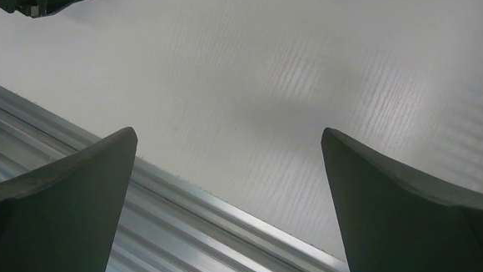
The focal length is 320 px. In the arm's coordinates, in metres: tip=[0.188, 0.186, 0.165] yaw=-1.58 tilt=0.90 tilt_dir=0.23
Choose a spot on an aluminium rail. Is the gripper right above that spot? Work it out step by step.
Aluminium rail: pixel (212, 217)
Spot straight below the gripper: (274, 114)
Error right in the image ≈ -0.063 m
Error up in the image ≈ -0.105 m
Image right, in the arm's axes = (cos(yaw), sin(yaw)) = (cos(-1.58), sin(-1.58)) = (-0.009, -1.000)
Image up, in the arm's axes = (-sin(yaw), cos(yaw)) = (1.000, -0.009)
Move = error right × image right + error up × image up = -0.063 × (-0.009, -1.000) + (-0.105) × (1.000, -0.009) = (-0.104, 0.064) m
New position = tip + move = (0.188, 0.186) + (-0.104, 0.064) = (0.084, 0.250) m
Distance to move = √((-0.104)² + 0.064²) = 0.122 m
Lined up (within 0.02 m)? 0.122 ≥ 0.02, so no
